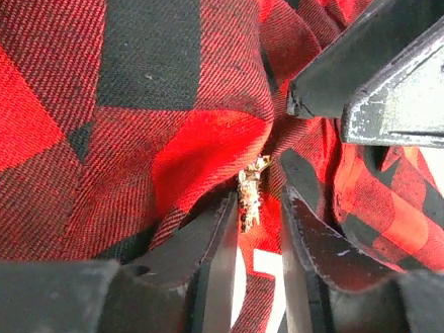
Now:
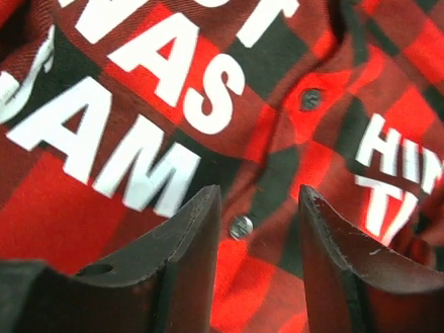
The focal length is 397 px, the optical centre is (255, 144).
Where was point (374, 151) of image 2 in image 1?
out of view
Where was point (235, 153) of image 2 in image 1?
out of view
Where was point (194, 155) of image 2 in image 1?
out of view
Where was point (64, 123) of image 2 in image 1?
out of view
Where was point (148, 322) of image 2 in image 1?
on the gripper
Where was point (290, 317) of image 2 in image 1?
out of view
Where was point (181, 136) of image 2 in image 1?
out of view
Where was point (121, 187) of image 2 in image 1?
moved
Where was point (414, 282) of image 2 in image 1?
on the gripper
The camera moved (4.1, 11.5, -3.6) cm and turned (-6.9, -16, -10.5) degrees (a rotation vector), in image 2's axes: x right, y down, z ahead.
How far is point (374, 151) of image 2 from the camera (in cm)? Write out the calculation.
In image 1: out of view, so can't triangulate
Estimated depth ≈ 25.7 cm
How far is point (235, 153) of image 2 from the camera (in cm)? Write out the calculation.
In image 1: out of view, so can't triangulate
Estimated depth ≈ 19.2 cm
